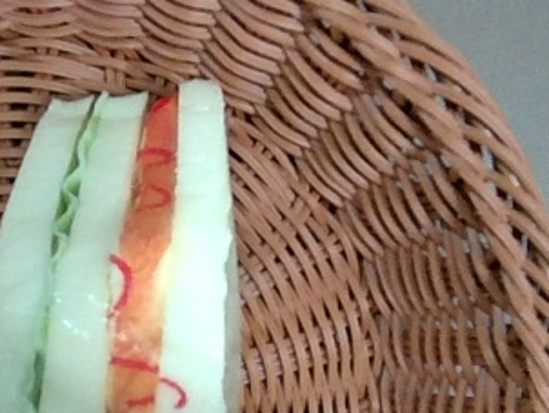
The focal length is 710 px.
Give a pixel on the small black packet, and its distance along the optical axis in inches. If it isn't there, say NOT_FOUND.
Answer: NOT_FOUND
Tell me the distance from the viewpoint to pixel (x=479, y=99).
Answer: 6.8 inches.
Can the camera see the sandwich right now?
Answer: Yes.
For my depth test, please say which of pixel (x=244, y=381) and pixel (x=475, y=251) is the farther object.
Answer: Pixel (x=244, y=381).
